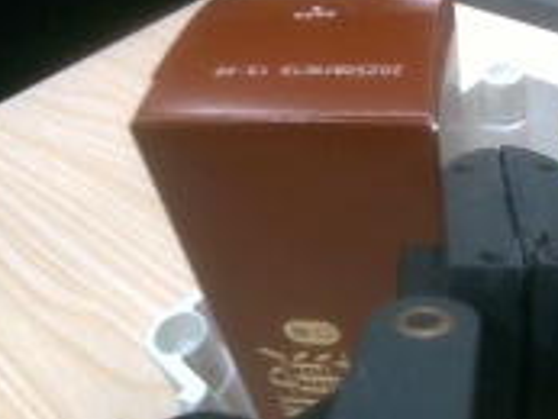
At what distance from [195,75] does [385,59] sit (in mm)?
35

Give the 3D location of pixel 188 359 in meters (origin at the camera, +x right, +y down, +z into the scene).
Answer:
(-0.026, 0.045, 0.227)

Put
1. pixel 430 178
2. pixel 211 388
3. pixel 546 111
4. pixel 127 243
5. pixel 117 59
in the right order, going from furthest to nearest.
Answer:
pixel 117 59, pixel 127 243, pixel 546 111, pixel 211 388, pixel 430 178

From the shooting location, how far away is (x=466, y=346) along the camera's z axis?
0.064 metres

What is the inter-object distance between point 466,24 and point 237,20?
1.252 ft

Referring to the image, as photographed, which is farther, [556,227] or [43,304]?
[43,304]

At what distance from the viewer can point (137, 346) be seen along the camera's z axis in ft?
1.111

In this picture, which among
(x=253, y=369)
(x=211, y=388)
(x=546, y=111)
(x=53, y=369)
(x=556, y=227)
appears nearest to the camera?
(x=556, y=227)

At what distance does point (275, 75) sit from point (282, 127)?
1.2 cm

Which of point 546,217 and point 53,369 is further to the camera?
point 53,369

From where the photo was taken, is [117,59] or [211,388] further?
[117,59]

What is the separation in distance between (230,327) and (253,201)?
4.1 cm

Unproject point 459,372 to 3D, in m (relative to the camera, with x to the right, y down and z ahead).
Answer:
(0.016, 0.014, 0.061)

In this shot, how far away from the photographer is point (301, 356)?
0.164 m

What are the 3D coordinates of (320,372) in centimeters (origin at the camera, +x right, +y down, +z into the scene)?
(1.0, 3.7, 16.5)

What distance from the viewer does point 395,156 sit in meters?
0.116

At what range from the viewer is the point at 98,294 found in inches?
14.50

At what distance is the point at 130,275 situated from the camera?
373 mm

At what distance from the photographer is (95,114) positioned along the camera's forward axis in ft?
1.603

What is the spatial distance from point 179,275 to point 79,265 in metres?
0.056

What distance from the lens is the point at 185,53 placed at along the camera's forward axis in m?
0.137

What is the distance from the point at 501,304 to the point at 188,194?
7.5 centimetres

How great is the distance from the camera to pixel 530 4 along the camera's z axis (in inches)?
66.78
